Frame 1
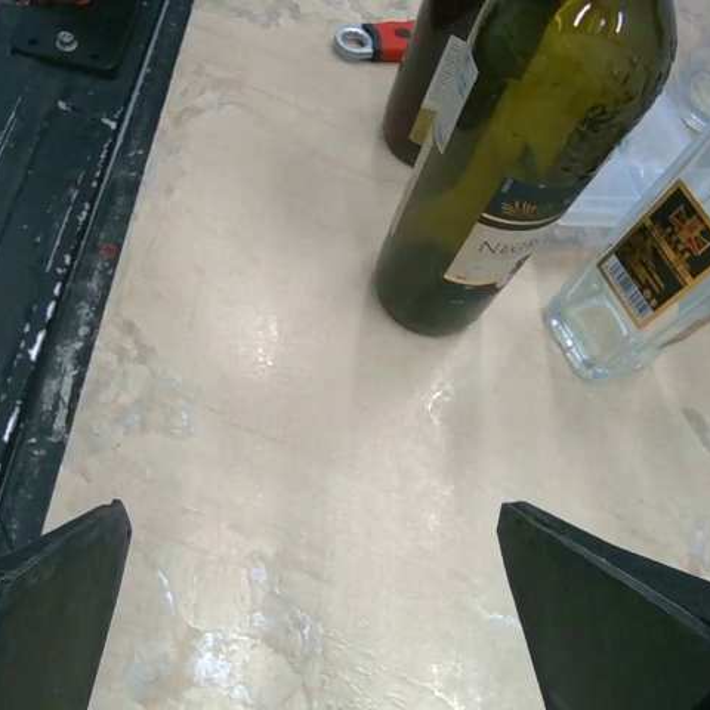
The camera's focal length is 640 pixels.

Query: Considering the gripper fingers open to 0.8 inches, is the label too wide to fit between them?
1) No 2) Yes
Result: 2
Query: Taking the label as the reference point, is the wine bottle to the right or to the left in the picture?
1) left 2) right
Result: 1
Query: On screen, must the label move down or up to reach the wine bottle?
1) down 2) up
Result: 2
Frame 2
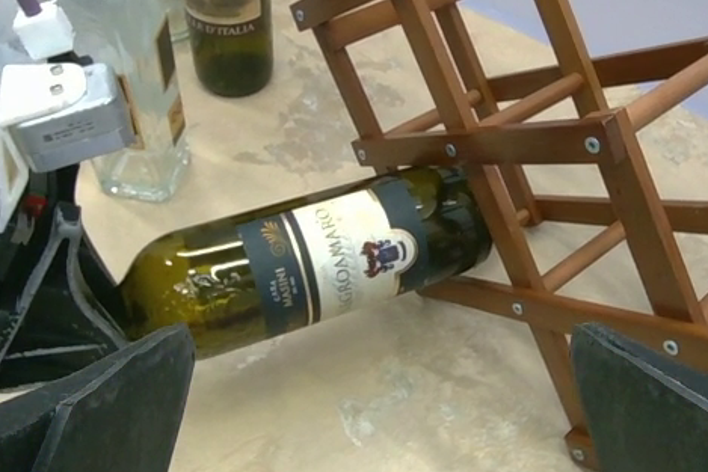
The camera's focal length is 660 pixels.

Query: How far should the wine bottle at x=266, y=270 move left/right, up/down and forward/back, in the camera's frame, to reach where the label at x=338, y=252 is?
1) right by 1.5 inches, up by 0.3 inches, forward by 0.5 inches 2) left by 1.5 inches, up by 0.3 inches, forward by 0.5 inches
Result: 1
